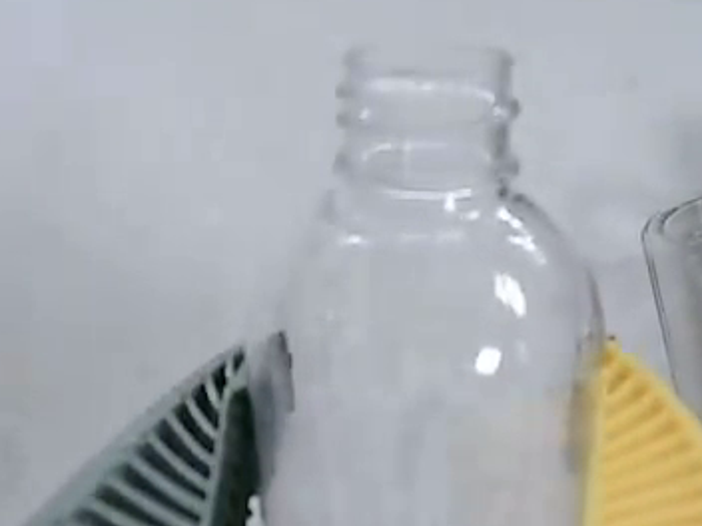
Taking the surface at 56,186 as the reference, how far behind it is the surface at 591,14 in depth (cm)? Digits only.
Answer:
5.0
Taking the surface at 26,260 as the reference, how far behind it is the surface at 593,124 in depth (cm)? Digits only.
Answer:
4.0
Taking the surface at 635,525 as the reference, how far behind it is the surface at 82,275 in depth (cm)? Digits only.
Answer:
14.2
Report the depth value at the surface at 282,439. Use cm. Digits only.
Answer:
11.7
